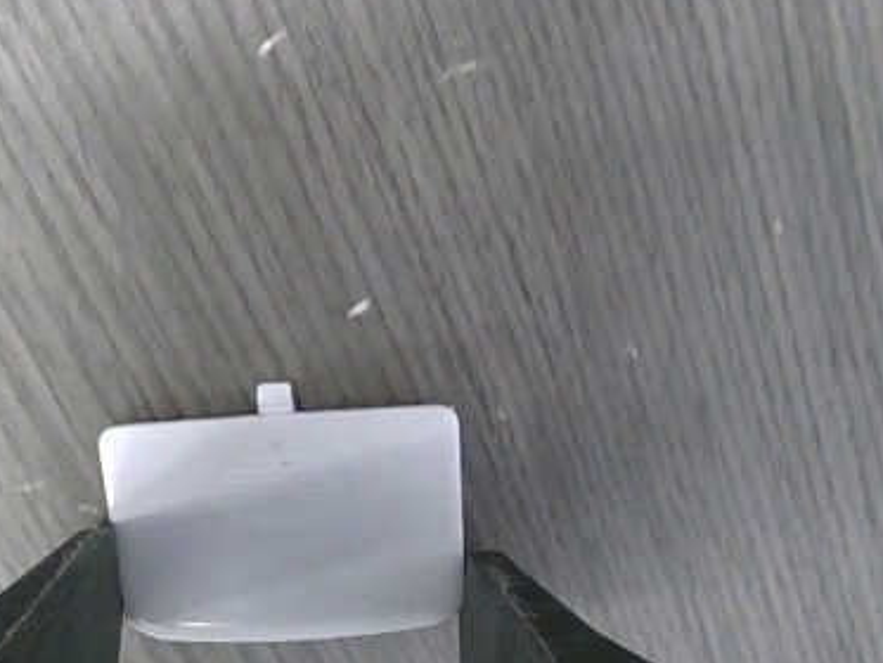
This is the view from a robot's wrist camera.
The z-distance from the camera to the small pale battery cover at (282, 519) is 15 cm.
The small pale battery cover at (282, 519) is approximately 5 cm in width.
